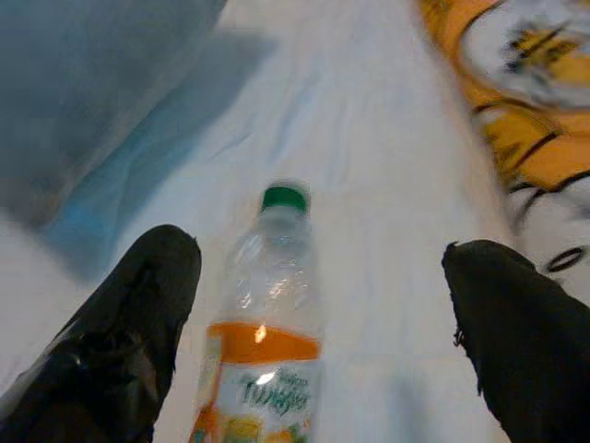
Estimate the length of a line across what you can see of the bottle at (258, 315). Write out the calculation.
True size: about 5.8 cm
Edges: (221, 310), (323, 325)
Apparent size = sqrt((323 - 221)^2 + (325 - 310)^2) = 103 px
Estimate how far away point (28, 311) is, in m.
0.197
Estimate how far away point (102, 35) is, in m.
0.195
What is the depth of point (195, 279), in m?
0.097
